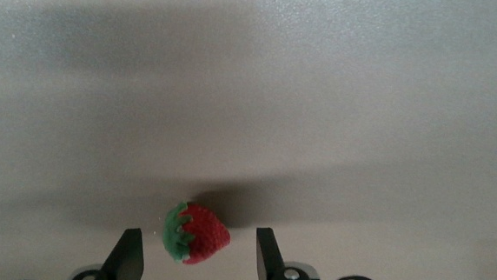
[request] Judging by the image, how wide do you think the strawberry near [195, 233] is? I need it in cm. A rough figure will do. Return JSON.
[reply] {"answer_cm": 3}
